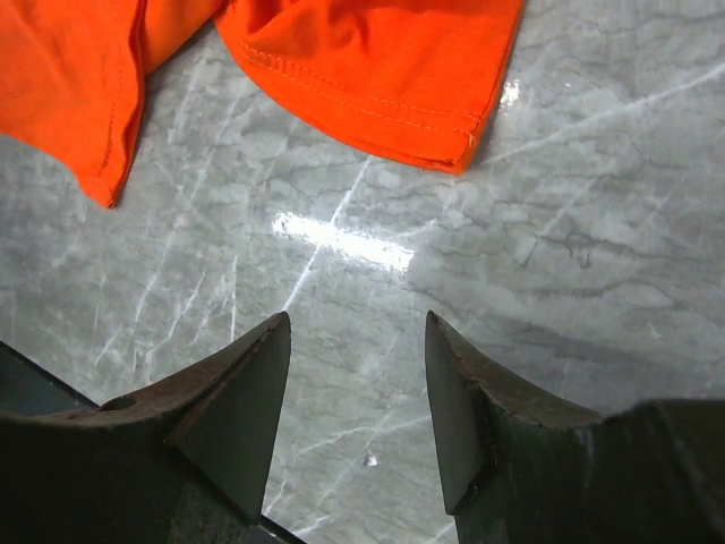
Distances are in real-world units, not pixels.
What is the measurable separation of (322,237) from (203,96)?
0.096 m

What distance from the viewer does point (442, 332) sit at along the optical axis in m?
0.122

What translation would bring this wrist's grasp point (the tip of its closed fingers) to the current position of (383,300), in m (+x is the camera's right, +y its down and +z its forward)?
(0.011, -0.005, 0.047)

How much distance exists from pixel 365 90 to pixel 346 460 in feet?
0.571

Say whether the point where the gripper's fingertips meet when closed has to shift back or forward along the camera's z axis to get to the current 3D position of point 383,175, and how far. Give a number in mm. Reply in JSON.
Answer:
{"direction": "forward", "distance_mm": 36}

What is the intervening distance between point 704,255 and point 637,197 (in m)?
0.027

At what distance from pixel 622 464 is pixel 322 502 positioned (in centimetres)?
23.0

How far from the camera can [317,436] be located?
22.8 cm

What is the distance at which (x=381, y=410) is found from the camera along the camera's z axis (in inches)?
8.16

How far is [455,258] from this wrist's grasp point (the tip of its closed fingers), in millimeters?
54

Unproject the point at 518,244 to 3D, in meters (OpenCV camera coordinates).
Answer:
(0.055, -0.010, 0.166)

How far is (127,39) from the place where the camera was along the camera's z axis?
0.696 feet

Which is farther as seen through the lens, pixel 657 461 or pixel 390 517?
pixel 390 517

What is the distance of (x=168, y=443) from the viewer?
0.205ft

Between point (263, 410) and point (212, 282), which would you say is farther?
point (212, 282)

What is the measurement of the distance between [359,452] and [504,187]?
0.467 feet

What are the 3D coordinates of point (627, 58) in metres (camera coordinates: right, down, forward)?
(0.082, -0.068, 0.141)

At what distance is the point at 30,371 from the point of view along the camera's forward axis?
34.9cm

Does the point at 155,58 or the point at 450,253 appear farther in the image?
the point at 155,58

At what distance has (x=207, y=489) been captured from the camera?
0.251 ft

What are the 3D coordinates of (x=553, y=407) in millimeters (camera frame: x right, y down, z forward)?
(30, 23, 73)

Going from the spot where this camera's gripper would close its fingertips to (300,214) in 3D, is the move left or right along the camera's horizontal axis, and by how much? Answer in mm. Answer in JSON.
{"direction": "left", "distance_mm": 28}

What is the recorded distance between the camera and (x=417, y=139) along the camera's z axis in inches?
6.68

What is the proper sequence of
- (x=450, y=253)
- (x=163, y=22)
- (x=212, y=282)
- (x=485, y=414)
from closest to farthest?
(x=485, y=414) → (x=450, y=253) → (x=163, y=22) → (x=212, y=282)

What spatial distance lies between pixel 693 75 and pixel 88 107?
0.282 metres

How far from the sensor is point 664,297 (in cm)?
14.8

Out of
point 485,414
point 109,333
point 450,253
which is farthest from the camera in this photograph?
point 109,333
